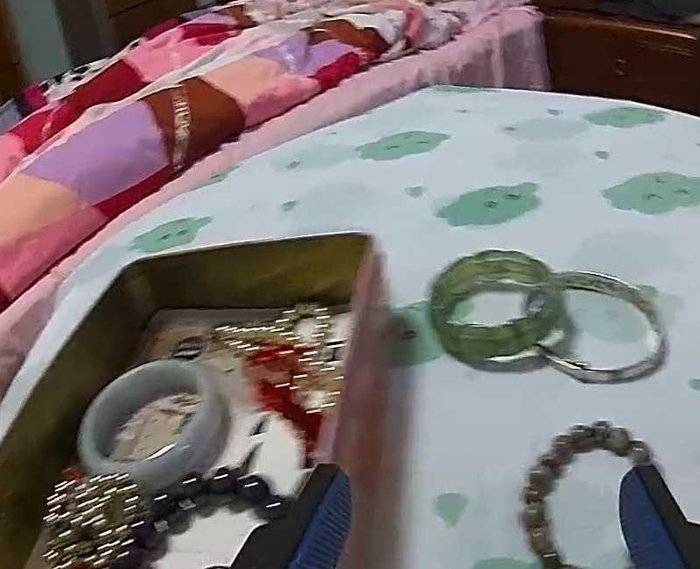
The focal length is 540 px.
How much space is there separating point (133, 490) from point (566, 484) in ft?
0.544

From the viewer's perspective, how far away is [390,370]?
0.235 m

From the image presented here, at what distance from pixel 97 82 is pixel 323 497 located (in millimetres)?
1282

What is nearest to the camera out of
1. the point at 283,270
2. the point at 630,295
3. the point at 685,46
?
the point at 630,295

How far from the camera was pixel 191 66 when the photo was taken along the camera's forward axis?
3.752ft

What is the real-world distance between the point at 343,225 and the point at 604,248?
162 mm

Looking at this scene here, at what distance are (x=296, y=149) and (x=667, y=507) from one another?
0.422 metres

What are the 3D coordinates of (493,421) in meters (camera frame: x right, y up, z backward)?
(0.055, -0.053, -0.200)

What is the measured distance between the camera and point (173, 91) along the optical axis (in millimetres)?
995

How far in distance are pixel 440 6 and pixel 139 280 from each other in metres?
1.491

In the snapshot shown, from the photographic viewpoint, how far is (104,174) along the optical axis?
0.848 m

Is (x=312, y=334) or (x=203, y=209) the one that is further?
(x=203, y=209)

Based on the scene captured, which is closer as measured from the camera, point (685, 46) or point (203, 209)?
point (203, 209)

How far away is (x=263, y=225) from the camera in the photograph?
1.216ft

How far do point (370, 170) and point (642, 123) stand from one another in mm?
216

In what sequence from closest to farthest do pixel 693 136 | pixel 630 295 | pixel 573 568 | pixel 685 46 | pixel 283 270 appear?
pixel 573 568 → pixel 630 295 → pixel 283 270 → pixel 693 136 → pixel 685 46

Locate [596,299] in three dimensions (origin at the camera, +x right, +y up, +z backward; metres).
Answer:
(0.117, -0.006, -0.239)

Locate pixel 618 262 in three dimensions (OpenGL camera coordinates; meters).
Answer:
(0.138, 0.014, -0.255)

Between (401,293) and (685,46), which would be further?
(685,46)

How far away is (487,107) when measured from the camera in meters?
0.439

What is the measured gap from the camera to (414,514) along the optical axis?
0.577ft

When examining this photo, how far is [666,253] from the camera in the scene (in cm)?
25.1

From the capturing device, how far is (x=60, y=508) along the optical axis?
185 millimetres
